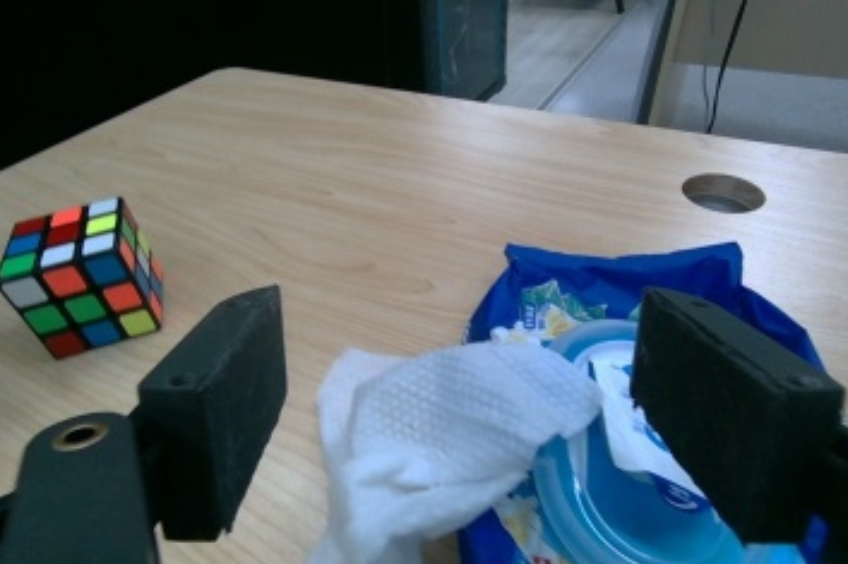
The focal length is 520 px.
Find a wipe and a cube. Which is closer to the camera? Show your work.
Wipe: pixel (440, 418), depth ≈ 18.3 cm
Cube: pixel (80, 274), depth ≈ 25.2 cm
Depths: 18.3 < 25.2
Closer: wipe
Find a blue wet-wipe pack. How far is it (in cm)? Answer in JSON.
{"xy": [558, 291], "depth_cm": 24.3}
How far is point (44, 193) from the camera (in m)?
0.421
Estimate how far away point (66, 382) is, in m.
0.266
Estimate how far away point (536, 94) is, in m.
1.985
